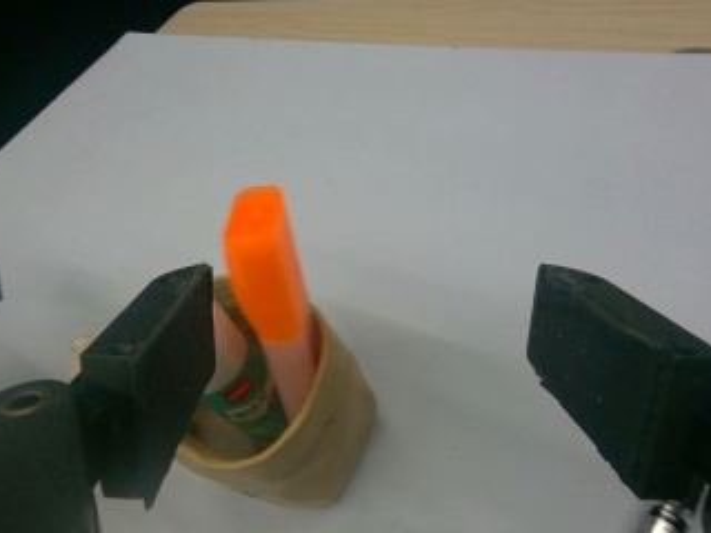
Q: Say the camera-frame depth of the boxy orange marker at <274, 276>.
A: Somewhere near 12.5 centimeters.
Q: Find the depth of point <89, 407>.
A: 6.5 centimeters.
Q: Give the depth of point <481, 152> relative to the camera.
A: Somewhere near 28.7 centimeters.
